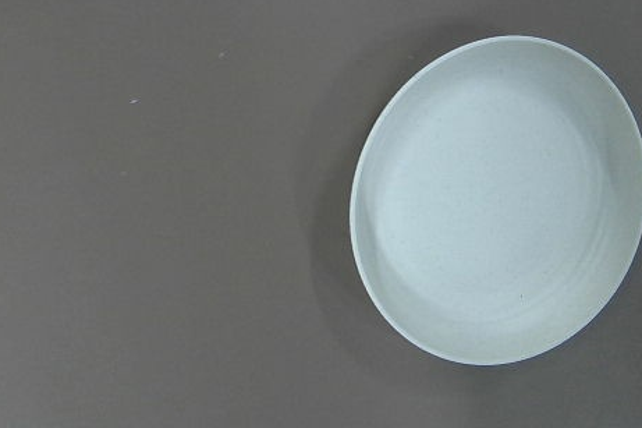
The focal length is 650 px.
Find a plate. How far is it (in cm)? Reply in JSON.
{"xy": [499, 201], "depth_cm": 41.9}
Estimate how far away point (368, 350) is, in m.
0.407
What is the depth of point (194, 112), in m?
0.366
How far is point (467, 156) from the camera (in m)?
0.411
